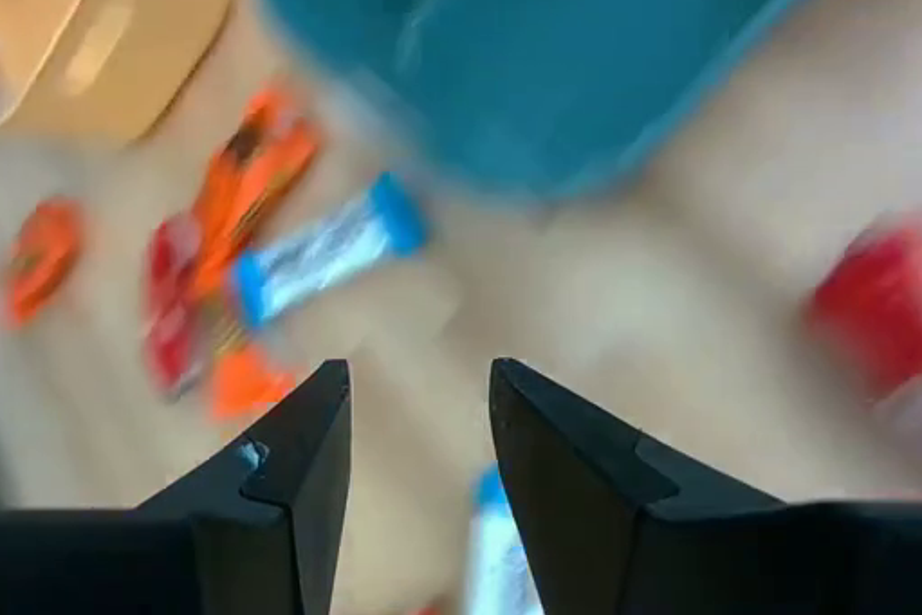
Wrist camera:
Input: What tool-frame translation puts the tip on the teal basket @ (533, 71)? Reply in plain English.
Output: Getting the fingertips onto the teal basket requires moving 4.7 centimetres to the right, 5.5 centimetres up and 14.0 centimetres forward.
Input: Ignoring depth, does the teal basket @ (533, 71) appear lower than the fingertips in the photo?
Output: No.
